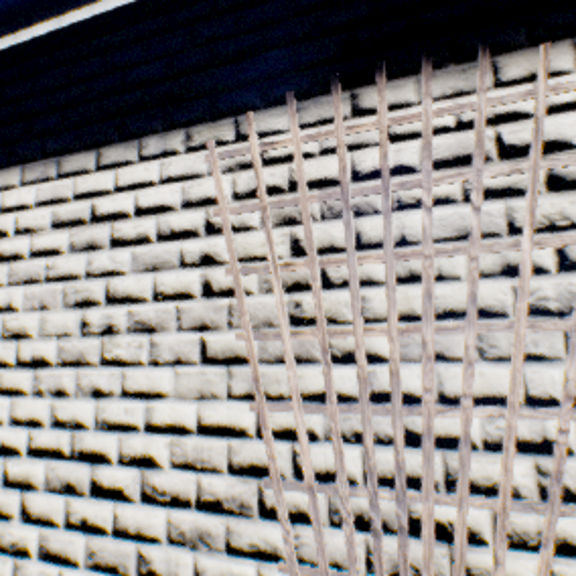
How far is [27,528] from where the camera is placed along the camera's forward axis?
113 inches

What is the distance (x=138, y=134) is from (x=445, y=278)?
1507 mm

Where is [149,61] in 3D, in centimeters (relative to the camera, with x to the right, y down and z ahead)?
(-62, -101, 279)

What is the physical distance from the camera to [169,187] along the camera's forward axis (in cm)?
265

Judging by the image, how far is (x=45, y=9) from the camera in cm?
271

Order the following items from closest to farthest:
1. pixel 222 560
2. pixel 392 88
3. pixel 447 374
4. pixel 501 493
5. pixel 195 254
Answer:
pixel 501 493 → pixel 447 374 → pixel 392 88 → pixel 222 560 → pixel 195 254

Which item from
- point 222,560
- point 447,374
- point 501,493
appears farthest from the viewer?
point 222,560

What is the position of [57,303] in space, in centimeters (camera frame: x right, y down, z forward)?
(-98, 4, 293)

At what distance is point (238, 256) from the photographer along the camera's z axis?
2.43 m

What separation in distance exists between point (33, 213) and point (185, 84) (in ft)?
3.28

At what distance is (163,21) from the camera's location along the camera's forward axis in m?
2.77

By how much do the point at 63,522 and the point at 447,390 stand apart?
163 centimetres

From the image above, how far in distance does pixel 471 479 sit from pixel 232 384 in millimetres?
866

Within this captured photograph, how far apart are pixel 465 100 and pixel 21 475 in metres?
2.31

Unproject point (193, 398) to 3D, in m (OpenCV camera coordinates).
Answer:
(-0.33, 0.37, 2.49)

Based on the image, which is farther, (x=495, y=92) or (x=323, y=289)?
(x=323, y=289)

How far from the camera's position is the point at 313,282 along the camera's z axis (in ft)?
7.28

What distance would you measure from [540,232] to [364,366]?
0.68 meters

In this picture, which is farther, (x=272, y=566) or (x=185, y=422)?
(x=185, y=422)

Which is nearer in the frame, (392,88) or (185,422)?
(392,88)

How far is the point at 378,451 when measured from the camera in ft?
6.86

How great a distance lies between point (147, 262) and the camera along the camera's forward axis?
2676mm

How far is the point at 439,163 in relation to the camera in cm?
203
